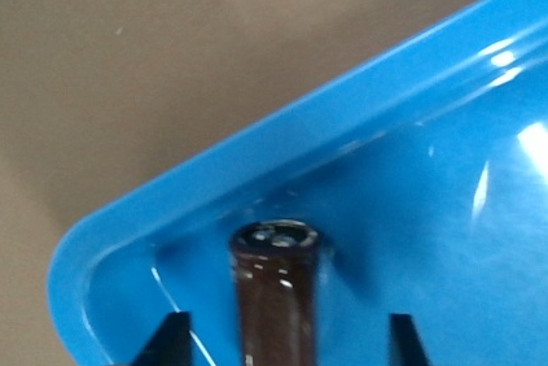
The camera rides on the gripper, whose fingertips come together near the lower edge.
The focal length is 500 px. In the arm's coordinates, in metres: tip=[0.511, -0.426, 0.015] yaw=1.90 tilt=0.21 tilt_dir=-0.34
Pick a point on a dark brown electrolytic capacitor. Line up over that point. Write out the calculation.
Dark brown electrolytic capacitor: pixel (274, 252)
Going straight down, the gripper lands at: (288, 354)
Offset right in the image ≈ -0.003 m
Offset up in the image ≈ 0.038 m
Image right, in the arm's axes = (cos(yaw), sin(yaw)) = (cos(1.90), sin(1.90)) = (-0.323, 0.946)
Image up, in the arm's axes = (-sin(yaw), cos(yaw)) = (-0.946, -0.323)
Move = offset right × image right + offset up × image up = -0.003 × (-0.323, 0.946) + 0.038 × (-0.946, -0.323) = (-0.035, -0.015) m
New position = tip + move = (0.511, -0.426) + (-0.035, -0.015) = (0.476, -0.441) m
Length of the move = √((-0.035)² + (-0.015)²) = 0.038 m
Already lined up (within 0.02 m)? 0.038 ≥ 0.02, so no
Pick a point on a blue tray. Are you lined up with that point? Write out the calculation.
Blue tray: pixel (513, 181)
Going straight down, the gripper lands at: (288, 354)
Offset right in the image ≈ 0.070 m
Offset up in the image ≈ 0.055 m
Image right, in the arm's axes = (cos(yaw), sin(yaw)) = (cos(1.90), sin(1.90)) = (-0.323, 0.946)
Image up, in the arm's axes = (-sin(yaw), cos(yaw)) = (-0.946, -0.323)
Move = offset right × image right + offset up × image up = 0.070 × (-0.323, 0.946) + 0.055 × (-0.946, -0.323) = (-0.075, 0.048) m
New position = tip + move = (0.511, -0.426) + (-0.075, 0.048) = (0.436, -0.378) m
Length of the move = √((-0.075)² + 0.048²) = 0.089 m
Lined up (within 0.02 m)? 0.089 ≥ 0.02, so no
